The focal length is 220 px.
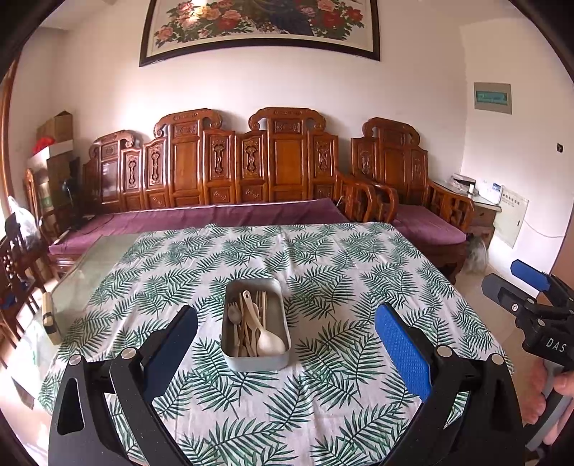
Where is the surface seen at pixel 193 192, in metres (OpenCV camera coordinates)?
(-0.642, -0.355, 1.391)

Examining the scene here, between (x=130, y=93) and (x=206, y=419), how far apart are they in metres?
1.96

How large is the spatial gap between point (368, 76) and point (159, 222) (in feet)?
5.77

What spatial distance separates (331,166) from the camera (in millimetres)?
1433

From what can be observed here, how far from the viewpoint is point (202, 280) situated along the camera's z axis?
0.57 meters

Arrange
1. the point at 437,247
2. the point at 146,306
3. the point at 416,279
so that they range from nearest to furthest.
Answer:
the point at 146,306 < the point at 416,279 < the point at 437,247

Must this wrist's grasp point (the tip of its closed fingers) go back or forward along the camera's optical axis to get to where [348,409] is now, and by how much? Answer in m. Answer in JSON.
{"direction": "forward", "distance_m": 0.148}

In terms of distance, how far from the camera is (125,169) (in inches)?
50.16

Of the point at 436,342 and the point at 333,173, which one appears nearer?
the point at 436,342

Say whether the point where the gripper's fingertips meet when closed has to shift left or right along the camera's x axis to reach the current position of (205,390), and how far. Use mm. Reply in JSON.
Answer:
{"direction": "left", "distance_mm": 140}

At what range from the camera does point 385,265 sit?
0.65 meters

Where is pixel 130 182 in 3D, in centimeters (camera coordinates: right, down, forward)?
(-117.4, -46.2, 130.8)

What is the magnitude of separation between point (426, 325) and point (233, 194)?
1.32 meters

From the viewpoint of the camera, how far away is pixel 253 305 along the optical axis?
18.20 inches

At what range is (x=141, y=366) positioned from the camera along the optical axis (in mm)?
61

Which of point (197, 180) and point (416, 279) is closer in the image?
point (416, 279)

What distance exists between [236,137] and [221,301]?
119.3cm

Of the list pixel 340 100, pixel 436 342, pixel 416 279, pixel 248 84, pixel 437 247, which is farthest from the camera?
pixel 340 100

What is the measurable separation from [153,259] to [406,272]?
0.82 meters

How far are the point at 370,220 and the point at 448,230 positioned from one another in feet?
2.02

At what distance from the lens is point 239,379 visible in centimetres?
33.1

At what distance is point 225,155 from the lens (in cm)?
134.8

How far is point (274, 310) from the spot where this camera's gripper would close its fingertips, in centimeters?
37.1

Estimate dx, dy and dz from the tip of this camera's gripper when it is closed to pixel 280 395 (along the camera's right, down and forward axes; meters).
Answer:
(-0.011, 0.220, 0.177)

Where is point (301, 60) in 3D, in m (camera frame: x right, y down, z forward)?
(0.103, -1.280, 1.137)

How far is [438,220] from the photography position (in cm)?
124.5

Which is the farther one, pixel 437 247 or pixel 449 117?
pixel 449 117
